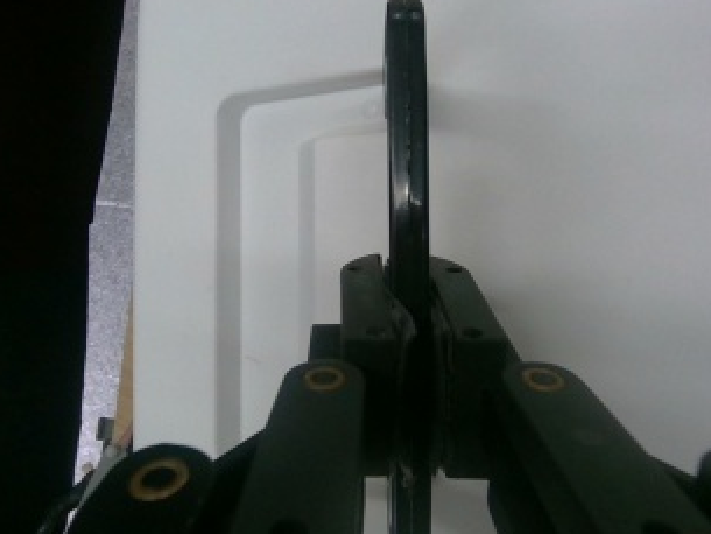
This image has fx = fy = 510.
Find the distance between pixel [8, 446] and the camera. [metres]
~0.982 m.
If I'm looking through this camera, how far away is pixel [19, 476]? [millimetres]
~1007 mm.
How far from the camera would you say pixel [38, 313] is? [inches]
~39.3 in.
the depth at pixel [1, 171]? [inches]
~35.3 in.
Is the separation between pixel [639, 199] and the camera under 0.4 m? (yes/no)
Yes.
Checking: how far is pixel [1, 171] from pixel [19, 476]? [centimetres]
~60.3 cm.
